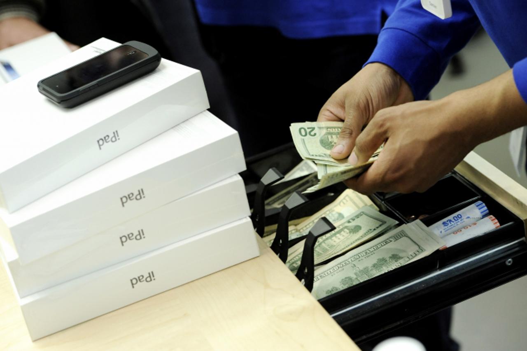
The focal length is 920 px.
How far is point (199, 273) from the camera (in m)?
0.906
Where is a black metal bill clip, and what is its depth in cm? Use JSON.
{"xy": [310, 252], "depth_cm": 89.4}
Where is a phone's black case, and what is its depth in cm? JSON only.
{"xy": [105, 80], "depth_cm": 89.3}
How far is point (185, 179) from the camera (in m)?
0.859
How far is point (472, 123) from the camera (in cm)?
91.6
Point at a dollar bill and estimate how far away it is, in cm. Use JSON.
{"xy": [374, 259], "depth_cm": 97.8}
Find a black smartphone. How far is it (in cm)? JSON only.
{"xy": [100, 73], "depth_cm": 91.0}
